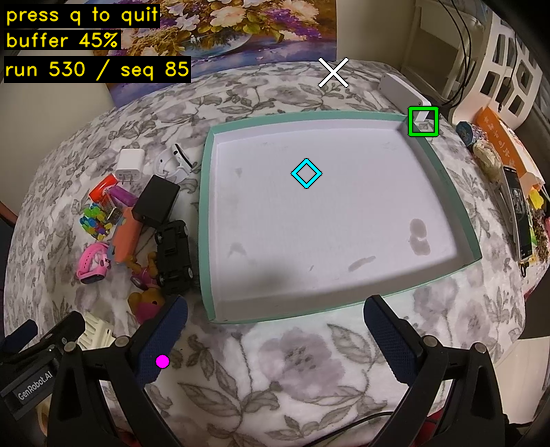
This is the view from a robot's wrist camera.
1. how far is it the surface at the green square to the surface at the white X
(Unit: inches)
The distance is about 8.3 inches.
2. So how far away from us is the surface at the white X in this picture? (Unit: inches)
It's roughly 13.2 inches from the lens.
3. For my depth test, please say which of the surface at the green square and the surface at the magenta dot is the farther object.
Probably the surface at the green square.
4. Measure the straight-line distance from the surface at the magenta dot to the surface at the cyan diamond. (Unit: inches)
8.6 inches
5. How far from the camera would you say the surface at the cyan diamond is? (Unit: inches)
The depth is 9.0 inches.
